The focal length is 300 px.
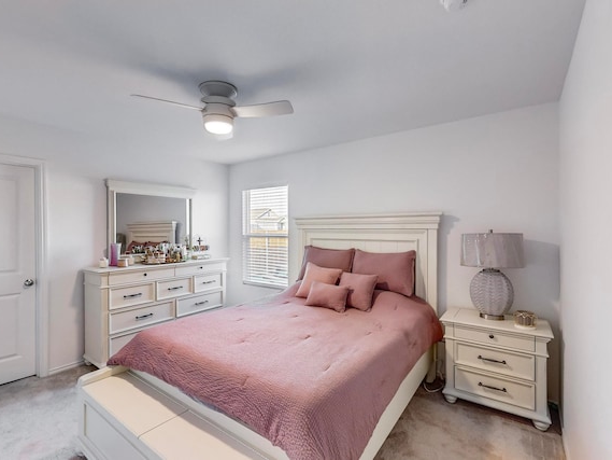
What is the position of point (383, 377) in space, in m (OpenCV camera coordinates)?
(0.43, 0.82, 1.72)

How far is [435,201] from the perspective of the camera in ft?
9.77

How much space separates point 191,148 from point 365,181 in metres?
2.11

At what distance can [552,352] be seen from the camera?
247cm

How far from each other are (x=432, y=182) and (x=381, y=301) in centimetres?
126

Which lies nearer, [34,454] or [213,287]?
[34,454]

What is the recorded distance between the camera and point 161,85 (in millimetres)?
2077

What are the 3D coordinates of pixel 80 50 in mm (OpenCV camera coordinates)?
(-1269, -1008, 1664)

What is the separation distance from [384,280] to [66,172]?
3.31 metres

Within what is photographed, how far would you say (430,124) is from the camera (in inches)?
116

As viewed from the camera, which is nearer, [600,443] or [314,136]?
[600,443]

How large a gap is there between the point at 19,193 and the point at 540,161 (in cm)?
456

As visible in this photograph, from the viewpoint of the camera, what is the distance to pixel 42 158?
111 inches

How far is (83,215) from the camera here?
3.12m

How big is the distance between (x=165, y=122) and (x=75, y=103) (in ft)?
2.21

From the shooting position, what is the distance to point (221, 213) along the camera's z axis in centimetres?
456

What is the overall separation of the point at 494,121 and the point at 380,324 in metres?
2.00

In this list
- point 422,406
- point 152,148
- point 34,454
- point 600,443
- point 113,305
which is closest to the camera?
point 600,443

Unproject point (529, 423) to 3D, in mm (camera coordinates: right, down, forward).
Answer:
(1562, 1356, 2190)

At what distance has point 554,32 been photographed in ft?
5.23

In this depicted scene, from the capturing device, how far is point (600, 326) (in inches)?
46.4

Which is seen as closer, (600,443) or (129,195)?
(600,443)

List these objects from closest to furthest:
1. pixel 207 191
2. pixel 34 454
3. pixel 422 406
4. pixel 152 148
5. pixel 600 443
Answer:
pixel 600 443
pixel 34 454
pixel 422 406
pixel 152 148
pixel 207 191
